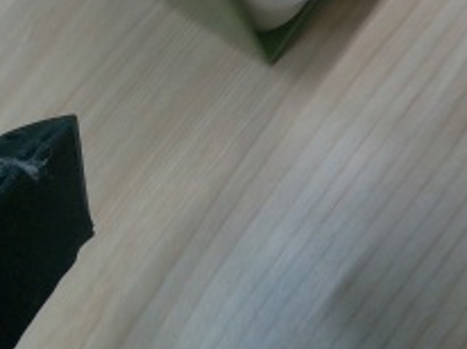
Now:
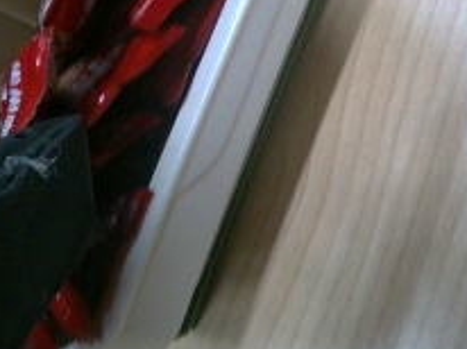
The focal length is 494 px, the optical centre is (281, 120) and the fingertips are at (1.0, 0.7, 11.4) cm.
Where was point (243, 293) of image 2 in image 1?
[336, 36]
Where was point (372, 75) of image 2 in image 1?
out of view
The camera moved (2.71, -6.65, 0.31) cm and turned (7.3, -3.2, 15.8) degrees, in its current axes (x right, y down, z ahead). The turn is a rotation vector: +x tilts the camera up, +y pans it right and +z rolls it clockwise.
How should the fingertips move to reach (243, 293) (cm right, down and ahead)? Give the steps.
In image 1: (336, 36)
Lens distortion: small
Corrected for the turn = (336, 36) rotated by (-7.3, 3.2, -15.8) degrees = (347, 83)
Shift in y = 83 − 293 = -210 px
Pixels from centre = 83 − 120 = -37 px
Depth = (focal length × move down − pixels from centre × move ahead) ÷ shift = (494 × (-6.65) − (-37) × 0.31) ÷ (-210) = (-3285.1 − (-11.47)) ÷ (-210) = -3273.63 ÷ (-210) = 15.6 cm
Right of the camera = (x − centre x) × depth ÷ focal length = (243 − 281) × 15.6 ÷ 494 = -1.2 cm
Down from the camera = (y − centre y) × depth ÷ focal length = (293 − 120) × 15.6 ÷ 494 = 5.5 cm
Offset = (right, down, depth) − fingertips = (-1.2, 5.5, 15.6) − (1.0, 0.7, 11.4) = (-2.2, 4.8, 4.2) cm
Would closing now pinch that exact spot? no
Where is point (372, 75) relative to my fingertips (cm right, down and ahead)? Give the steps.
In image 1: out of view, so can't triangulate
Estimated depth ≈ 15.8 cm
Right of the camera = (x − centre x) × depth ÷ focal length = (372 − 281) × 15.8 ÷ 494 = 2.9 cm
Down from the camera = (y − centre y) × depth ÷ focal length = (75 − 120) × 15.8 ÷ 494 = -1.4 cm
Offset = (right, down, depth) − fingertips = (2.9, -1.4, 15.8) − (1.0, 0.7, 11.4) = (1.9, -2.1, 4.4) cm
Would closing now pinch that exact spot? no
